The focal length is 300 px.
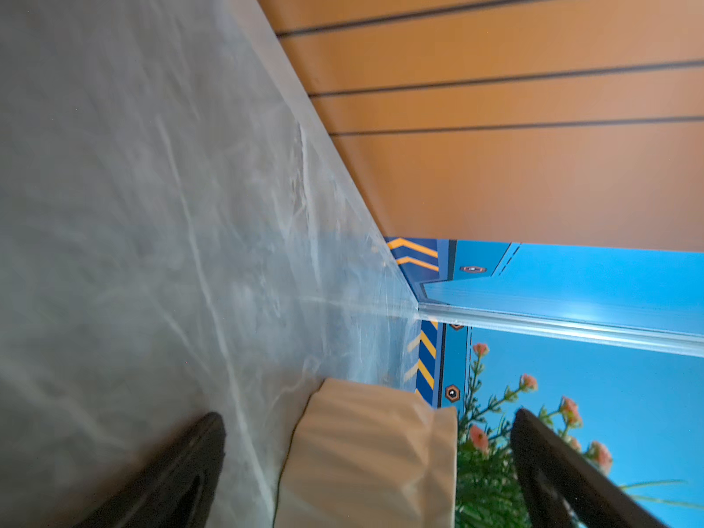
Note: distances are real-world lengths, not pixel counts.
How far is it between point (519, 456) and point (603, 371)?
3.207 ft

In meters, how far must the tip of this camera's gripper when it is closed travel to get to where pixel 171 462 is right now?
0.054

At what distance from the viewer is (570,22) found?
118 millimetres

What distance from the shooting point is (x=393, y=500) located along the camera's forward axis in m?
0.133

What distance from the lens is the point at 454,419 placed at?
0.163 m

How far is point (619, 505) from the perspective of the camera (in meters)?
0.059

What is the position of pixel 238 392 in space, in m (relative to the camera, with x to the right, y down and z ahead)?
(-0.041, 0.044, 0.112)

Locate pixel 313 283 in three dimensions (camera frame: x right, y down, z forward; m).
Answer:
(-0.021, 0.010, 0.166)

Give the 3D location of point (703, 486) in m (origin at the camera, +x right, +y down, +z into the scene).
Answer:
(0.858, 0.507, 0.676)

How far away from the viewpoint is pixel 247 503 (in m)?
0.126

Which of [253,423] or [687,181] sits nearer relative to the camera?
[253,423]

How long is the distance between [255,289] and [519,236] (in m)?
0.325

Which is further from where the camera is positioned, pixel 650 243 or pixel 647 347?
pixel 647 347

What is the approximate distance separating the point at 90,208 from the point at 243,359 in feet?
0.222

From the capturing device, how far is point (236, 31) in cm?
9.7

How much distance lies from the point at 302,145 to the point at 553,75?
0.130 m

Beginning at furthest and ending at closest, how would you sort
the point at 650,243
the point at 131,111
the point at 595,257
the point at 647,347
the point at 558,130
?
the point at 647,347
the point at 595,257
the point at 650,243
the point at 558,130
the point at 131,111

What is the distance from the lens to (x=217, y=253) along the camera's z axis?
0.319ft

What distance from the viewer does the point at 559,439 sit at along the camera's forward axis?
0.260ft

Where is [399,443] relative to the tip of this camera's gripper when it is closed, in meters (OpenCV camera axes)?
(0.018, 0.034, 0.051)

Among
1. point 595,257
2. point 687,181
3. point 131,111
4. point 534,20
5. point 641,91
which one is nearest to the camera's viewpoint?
point 131,111

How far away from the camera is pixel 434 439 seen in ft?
0.493

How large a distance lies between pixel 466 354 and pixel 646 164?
0.799 m

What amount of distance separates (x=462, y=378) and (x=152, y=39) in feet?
3.205

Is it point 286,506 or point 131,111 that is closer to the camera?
point 131,111

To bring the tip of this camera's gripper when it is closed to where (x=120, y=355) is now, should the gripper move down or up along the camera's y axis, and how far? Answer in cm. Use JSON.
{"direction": "up", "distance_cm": 2.9}

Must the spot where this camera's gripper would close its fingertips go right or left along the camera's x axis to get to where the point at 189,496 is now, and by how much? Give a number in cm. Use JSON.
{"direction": "left", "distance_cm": 4.9}
